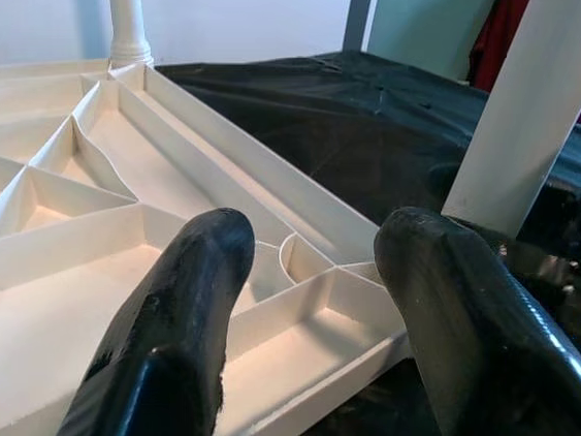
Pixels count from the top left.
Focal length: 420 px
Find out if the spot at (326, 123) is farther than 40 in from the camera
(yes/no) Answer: no
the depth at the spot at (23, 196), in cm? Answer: 25.7 cm
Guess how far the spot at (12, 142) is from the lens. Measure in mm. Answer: 333 mm
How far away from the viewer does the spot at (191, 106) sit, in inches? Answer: 15.9 in
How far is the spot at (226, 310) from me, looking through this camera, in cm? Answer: 8.0 cm
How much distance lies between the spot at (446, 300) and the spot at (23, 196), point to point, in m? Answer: 0.270 m
